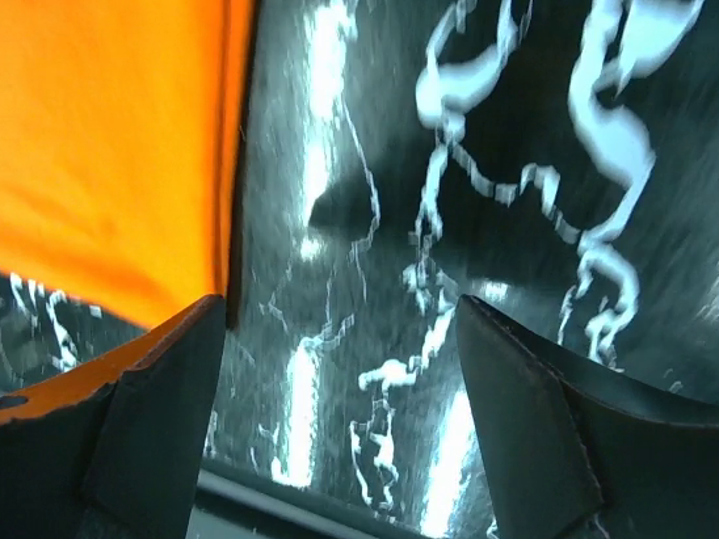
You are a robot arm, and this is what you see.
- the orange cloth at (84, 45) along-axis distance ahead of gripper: 0.070 meters
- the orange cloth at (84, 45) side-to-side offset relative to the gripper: 0.080 meters to the left
